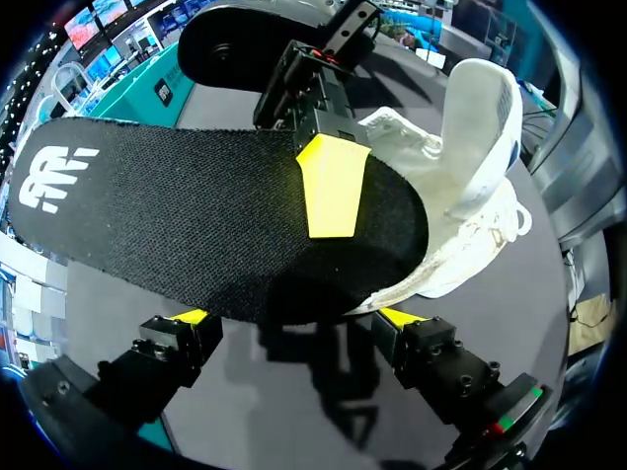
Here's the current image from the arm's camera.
The actual distance between point (x=238, y=229) and point (x=352, y=248) is close to 4.9 centimeters.
Point (x=199, y=159) lies at roughly 6.3 centimeters from the camera.
Measured from the camera, point (x=205, y=244) is 6.1 centimeters away.
